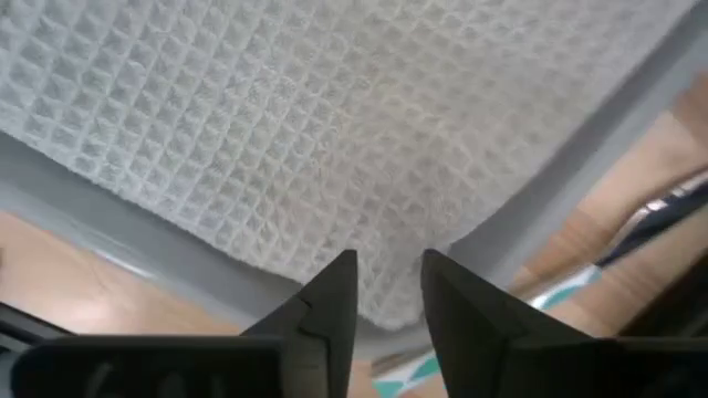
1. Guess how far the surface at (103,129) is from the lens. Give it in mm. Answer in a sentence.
Along the camera's viewing axis, the surface at (103,129) is 122 mm out.
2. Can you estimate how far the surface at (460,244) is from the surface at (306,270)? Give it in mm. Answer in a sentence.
Between the surface at (306,270) and the surface at (460,244), the distance is 67 mm.
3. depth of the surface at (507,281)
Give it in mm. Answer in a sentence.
The camera is separated from the surface at (507,281) by 168 mm.
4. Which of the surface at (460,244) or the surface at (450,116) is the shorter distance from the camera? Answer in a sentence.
Between the surface at (460,244) and the surface at (450,116), the lens is nearest to the surface at (450,116).
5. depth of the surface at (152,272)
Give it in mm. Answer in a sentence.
The z-distance from the camera to the surface at (152,272) is 151 mm.
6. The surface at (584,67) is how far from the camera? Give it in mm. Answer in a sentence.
The surface at (584,67) appears at a camera distance of 130 mm.
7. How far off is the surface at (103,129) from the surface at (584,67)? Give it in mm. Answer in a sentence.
The distance from the surface at (584,67) to the surface at (103,129) is 173 mm.
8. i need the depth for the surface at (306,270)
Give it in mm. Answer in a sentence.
The surface at (306,270) has a depth from the camera of 149 mm.
